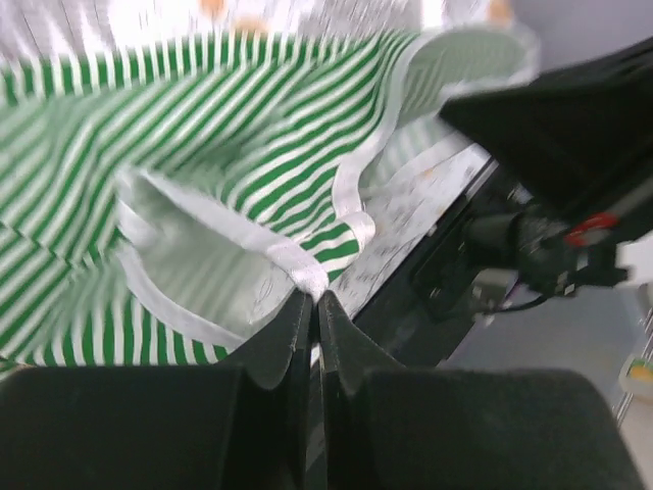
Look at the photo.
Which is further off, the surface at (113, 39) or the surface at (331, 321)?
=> surface at (113, 39)
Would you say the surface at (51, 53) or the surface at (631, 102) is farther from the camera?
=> surface at (51, 53)
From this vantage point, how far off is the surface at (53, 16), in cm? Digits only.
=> 24.2
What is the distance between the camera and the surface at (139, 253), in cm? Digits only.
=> 26.1
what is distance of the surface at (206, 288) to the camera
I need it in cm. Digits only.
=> 27.8
